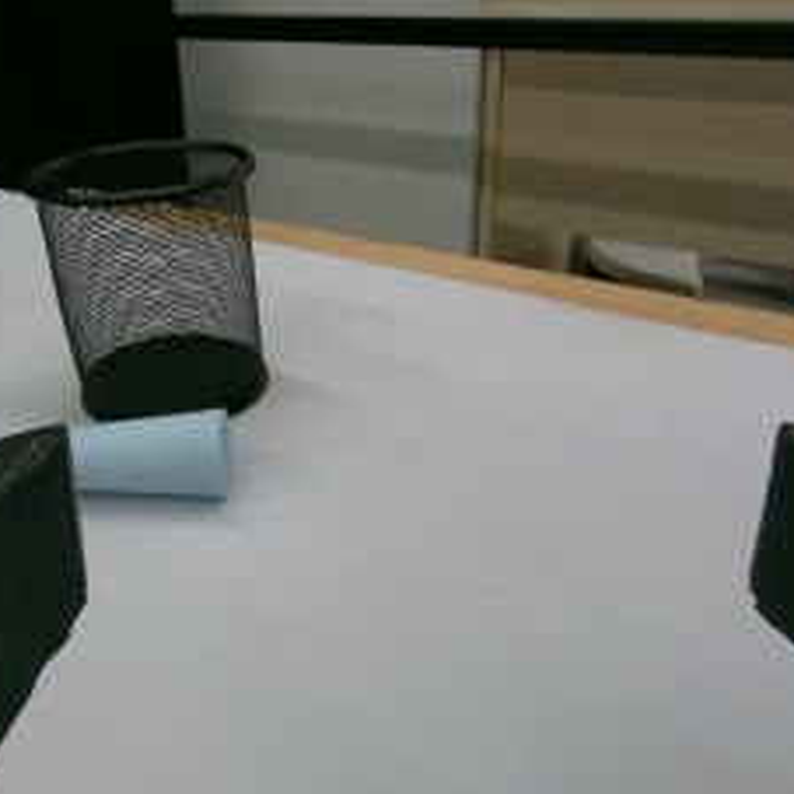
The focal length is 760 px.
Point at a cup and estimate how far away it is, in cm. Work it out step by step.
Location: (145, 222)
Opposite edges: (57, 285), (252, 272)
Apparent size = √((252 − 57)² + (285 − 272)²) = 195 px
Actual size ≈ 7.6 cm
Distance = focal length × actual size ÷ apparent size = 760 × 7.6 ÷ 195 = 29.6 cm
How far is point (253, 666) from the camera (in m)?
0.21
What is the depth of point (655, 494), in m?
0.27
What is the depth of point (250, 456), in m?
0.29
